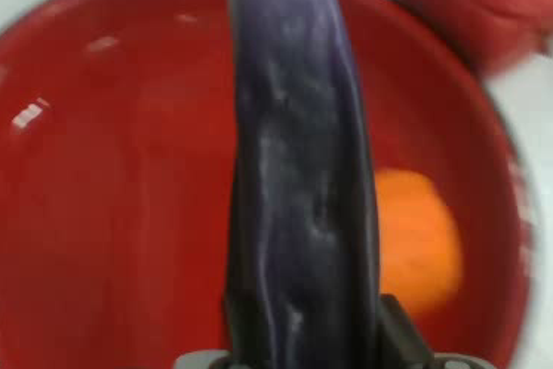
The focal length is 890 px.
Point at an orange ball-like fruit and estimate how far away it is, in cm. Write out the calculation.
Position in the image: (421, 242)
Edges: (416, 173), (424, 311)
Apparent size = sqrt((424 - 416)**2 + (311 - 173)**2) = 138 px
True size ~ 5.0 cm
Depth = focal length * true size / apparent size = 890 * 5.0 / 138 = 32.2 cm
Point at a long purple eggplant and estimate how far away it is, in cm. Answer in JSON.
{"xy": [294, 166], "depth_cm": 16.6}
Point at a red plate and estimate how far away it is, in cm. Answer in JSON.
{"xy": [73, 258], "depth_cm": 35.2}
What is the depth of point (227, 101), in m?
0.36
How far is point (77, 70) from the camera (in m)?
0.37
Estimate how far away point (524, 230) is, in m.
0.33
